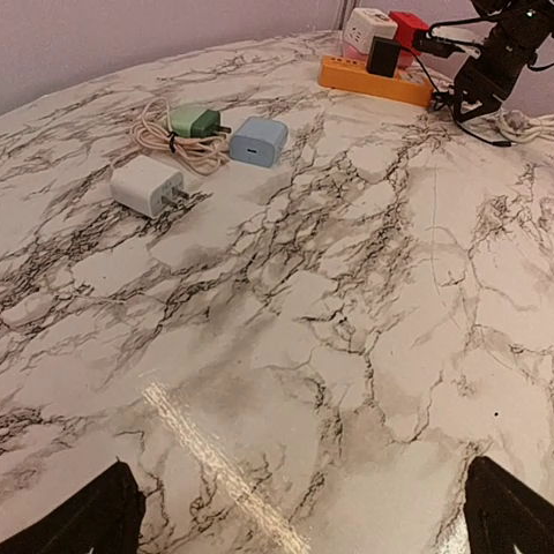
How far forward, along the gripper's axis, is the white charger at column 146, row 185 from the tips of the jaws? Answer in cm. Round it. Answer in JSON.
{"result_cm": 21}
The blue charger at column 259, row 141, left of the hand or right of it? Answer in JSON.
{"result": "left"}
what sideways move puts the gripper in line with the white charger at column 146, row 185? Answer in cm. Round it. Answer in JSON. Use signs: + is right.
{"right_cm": -11}
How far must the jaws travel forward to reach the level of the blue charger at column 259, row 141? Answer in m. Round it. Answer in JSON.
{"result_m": 0.28}
